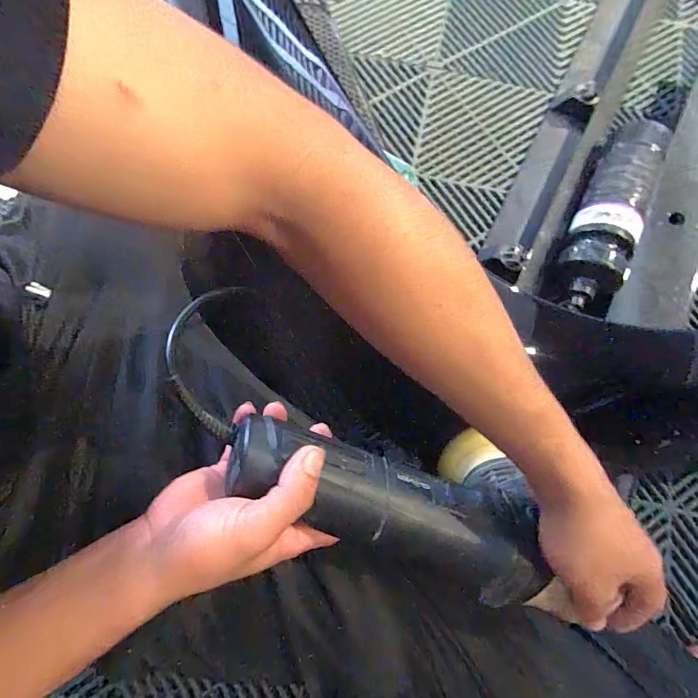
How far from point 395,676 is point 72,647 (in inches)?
14.13

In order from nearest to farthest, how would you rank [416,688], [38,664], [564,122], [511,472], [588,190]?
1. [38,664]
2. [511,472]
3. [416,688]
4. [588,190]
5. [564,122]

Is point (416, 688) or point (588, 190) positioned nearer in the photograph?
point (416, 688)

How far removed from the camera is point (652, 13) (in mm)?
613

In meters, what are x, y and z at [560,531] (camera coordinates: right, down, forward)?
(0.129, 0.112, 0.237)

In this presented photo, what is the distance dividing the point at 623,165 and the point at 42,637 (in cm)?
70.5

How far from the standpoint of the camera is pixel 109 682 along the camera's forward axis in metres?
0.410

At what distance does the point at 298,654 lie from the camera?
441mm

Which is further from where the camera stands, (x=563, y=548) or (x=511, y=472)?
(x=511, y=472)

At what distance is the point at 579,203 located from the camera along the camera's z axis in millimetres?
500

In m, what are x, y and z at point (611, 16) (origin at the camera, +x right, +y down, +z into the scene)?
(0.414, -0.523, 0.609)

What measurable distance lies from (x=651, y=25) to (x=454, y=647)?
3.073 ft

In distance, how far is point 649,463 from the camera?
479 millimetres

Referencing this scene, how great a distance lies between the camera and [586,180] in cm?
50.6

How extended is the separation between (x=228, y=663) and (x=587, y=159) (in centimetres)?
76.3

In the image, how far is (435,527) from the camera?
0.851ft

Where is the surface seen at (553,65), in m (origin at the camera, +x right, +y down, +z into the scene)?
(0.316, -0.438, 0.598)

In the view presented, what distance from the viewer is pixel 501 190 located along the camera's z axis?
0.557 metres

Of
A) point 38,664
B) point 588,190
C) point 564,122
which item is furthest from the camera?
point 564,122

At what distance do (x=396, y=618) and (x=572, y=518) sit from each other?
340 mm

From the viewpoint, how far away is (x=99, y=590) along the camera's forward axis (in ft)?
0.697

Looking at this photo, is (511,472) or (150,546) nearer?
(150,546)

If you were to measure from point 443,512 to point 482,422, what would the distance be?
0.243 ft
